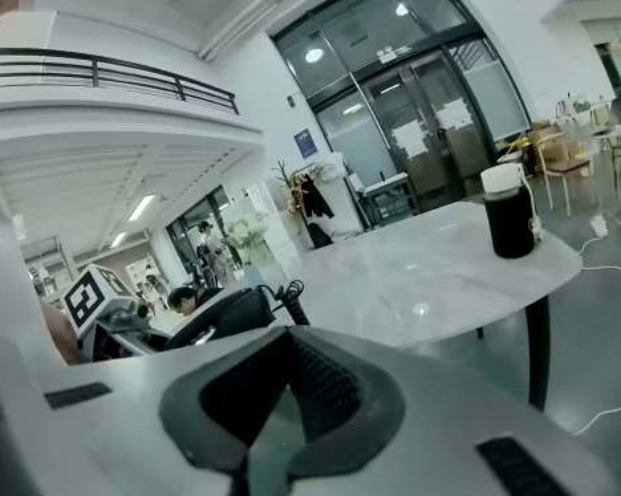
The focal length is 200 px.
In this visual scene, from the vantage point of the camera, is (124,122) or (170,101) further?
(170,101)

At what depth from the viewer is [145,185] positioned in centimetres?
261.6

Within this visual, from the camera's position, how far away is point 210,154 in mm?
2912

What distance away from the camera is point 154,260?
4253 mm

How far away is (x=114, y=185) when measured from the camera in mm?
2068

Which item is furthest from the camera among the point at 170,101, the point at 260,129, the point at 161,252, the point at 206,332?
the point at 161,252

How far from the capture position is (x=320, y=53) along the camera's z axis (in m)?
2.48

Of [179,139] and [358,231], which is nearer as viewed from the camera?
[179,139]

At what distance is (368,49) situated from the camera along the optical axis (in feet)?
7.38

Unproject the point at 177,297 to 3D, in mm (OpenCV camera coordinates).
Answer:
(-851, 343, 1135)

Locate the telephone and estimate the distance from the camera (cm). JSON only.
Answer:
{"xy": [205, 316], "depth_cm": 21.4}

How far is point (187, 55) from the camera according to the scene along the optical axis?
2170 mm

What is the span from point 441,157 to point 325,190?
1869 millimetres

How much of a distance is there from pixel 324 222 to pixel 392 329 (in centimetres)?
298.8

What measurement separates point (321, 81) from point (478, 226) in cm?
348.7

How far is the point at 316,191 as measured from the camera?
2957 mm

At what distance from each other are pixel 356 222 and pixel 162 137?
284.5 cm

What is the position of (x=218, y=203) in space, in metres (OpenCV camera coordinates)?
(-2.041, -0.959, 4.078)
